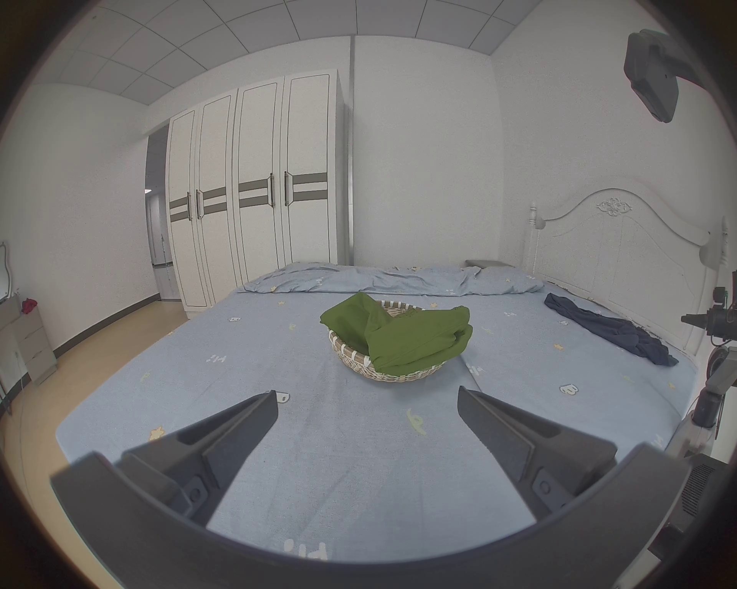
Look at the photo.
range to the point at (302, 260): 1400mm
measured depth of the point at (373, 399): 331mm
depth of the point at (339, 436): 256mm
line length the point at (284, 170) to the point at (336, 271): 886mm
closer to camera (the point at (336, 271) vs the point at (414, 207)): the point at (336, 271)
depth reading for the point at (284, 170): 1187mm
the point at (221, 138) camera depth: 1065mm
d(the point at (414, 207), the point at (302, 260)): 1137mm
